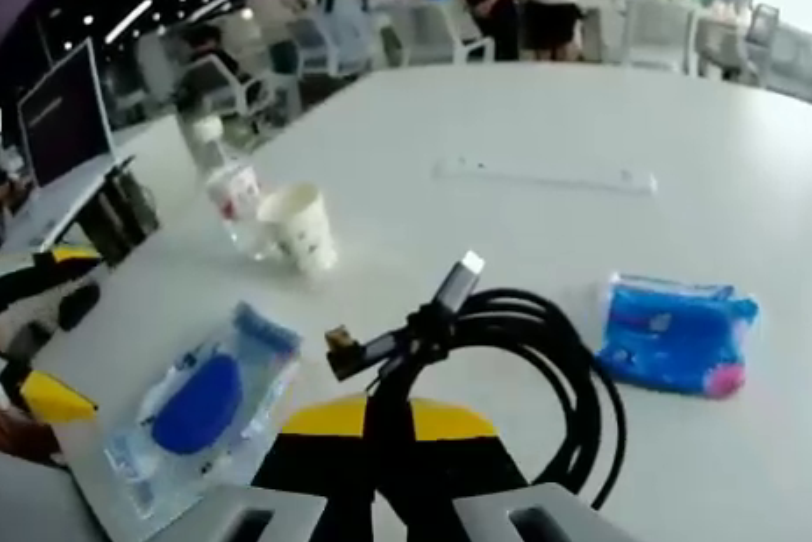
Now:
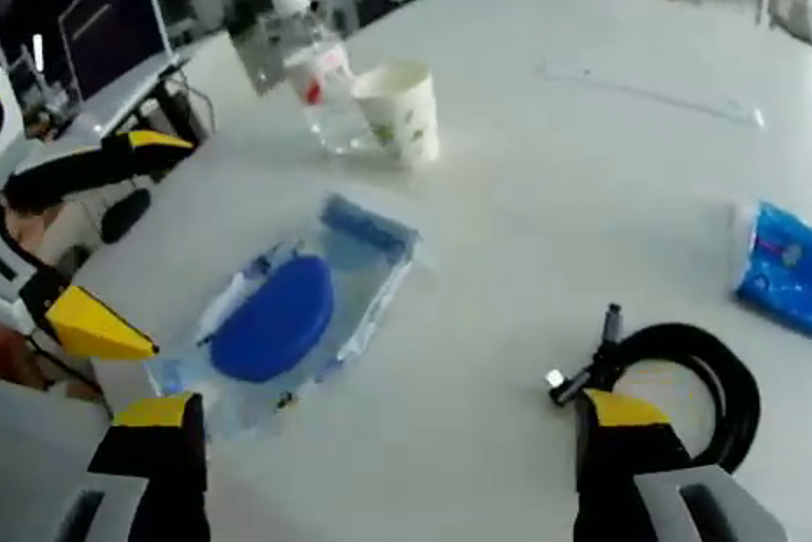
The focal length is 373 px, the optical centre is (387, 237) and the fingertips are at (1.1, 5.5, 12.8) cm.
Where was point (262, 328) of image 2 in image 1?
[188, 413]
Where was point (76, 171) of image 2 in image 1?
[18, 282]
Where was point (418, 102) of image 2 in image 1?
[309, 223]
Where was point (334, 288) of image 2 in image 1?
[242, 381]
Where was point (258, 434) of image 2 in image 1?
[187, 494]
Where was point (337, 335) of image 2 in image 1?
[242, 419]
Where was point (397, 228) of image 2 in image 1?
[288, 335]
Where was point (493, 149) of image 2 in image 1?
[380, 254]
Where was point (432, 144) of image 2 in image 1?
[328, 254]
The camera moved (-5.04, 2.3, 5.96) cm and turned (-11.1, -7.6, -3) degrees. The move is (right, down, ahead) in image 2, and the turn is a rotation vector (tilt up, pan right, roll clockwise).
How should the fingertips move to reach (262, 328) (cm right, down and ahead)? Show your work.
Same point in image 1: (188, 413)
Lens distortion: too large to triangulate
Estimated depth ≈ 23.8 cm
Right of the camera ≈ -8.5 cm
Down from the camera ≈ 6.2 cm
Offset = (right, down, depth) − fingertips = (-8.5, 6.2, 23.8) − (1.1, 5.5, 12.8) = (-9.6, 0.7, 11.0) cm
Between the fingers? no
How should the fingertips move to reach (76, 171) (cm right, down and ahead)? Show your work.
Same point in image 1: (18, 282)
Lens distortion: too large to triangulate
Estimated depth ≈ 16.7 cm
Right of the camera ≈ -19.2 cm
Down from the camera ≈ -4.1 cm
Offset = (right, down, depth) − fingertips = (-19.2, -4.1, 16.7) − (1.1, 5.5, 12.8) = (-20.3, -9.6, 3.9) cm
Between the fingers? no
